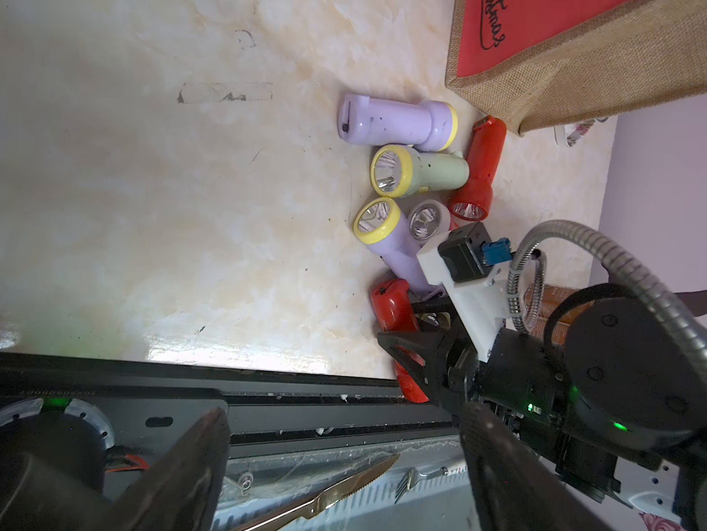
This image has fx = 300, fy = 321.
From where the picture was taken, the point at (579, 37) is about 26.4cm away.
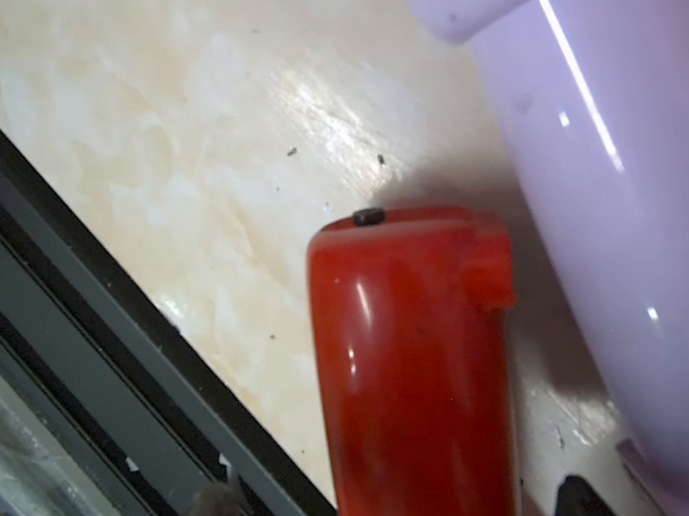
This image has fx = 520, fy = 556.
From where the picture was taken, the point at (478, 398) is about 8.8cm away.
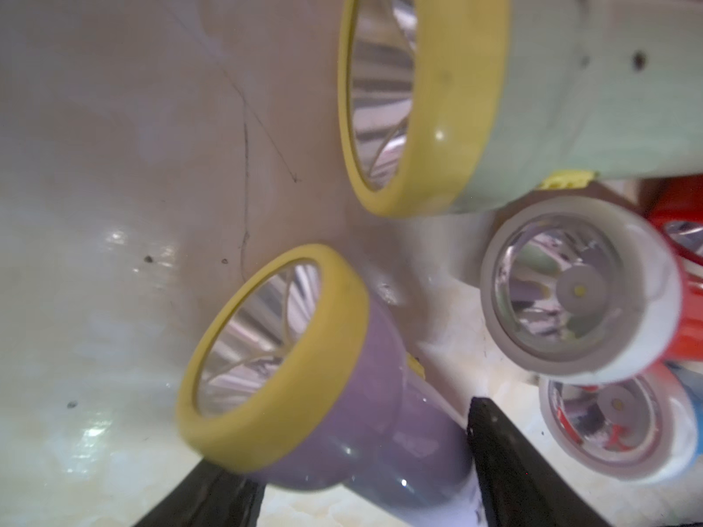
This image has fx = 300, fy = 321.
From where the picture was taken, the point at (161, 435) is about 9.8cm away.
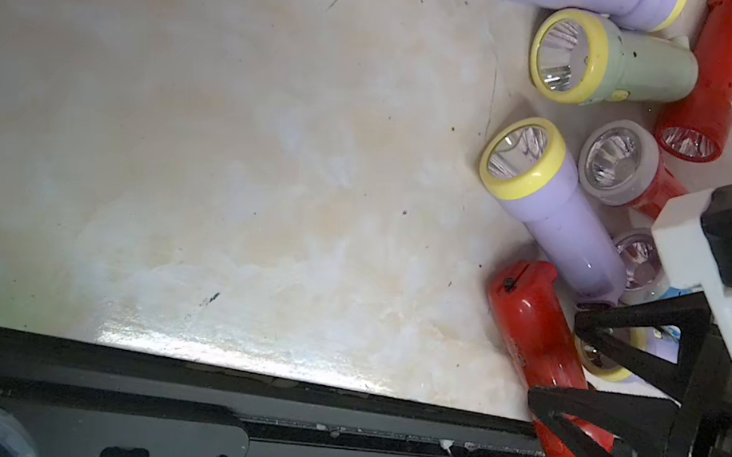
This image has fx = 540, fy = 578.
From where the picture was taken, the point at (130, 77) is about 20.6cm away.
